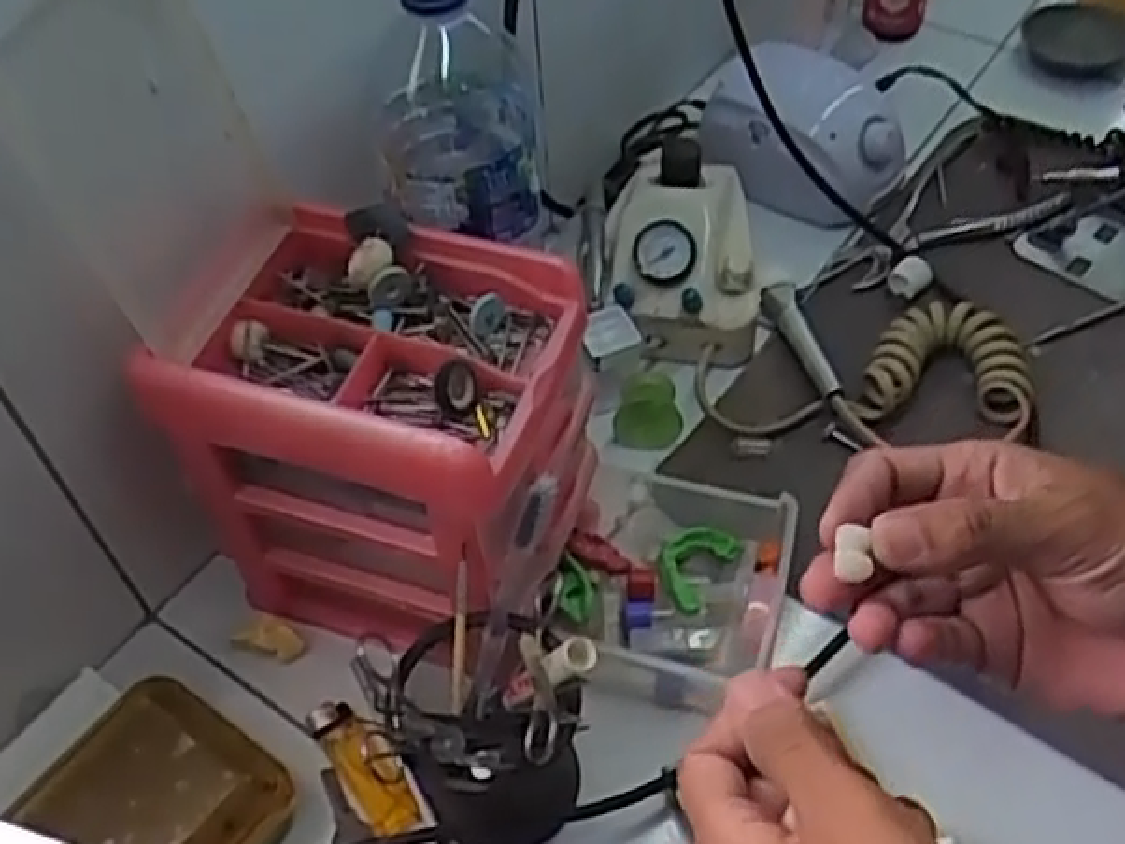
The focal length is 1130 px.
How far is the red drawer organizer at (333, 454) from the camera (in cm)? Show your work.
Edges: (129, 378), (592, 381)
Real size ≈ 23.9 cm
Size in pixels = √((592 - 129)² + (381 - 378)²) = 463 px
Distance = focal length × real size / size in pixels = 1130 × 23.9 / 463 = 58.3 cm
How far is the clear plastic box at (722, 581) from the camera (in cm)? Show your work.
Edges: (698, 483), (661, 705)
Real size ≈ 12.6 cm
Size in pixels = √((698 - 661)² + (705 - 483)²) = 225 px
Distance = focal length × real size / size in pixels = 1130 × 12.6 / 225 = 63.3 cm
